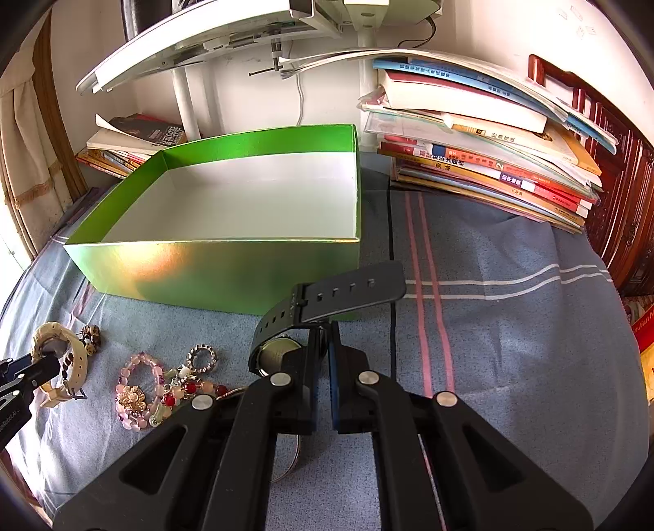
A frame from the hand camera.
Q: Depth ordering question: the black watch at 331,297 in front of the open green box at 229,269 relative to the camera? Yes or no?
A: Yes
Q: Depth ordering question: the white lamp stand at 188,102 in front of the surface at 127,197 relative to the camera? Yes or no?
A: No
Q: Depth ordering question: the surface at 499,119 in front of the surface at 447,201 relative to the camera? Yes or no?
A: Yes
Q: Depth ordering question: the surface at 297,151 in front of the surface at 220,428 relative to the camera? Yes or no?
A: No
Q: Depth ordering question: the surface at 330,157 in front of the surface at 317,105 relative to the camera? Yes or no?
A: Yes
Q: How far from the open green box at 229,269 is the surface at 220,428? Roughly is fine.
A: About 92 millimeters
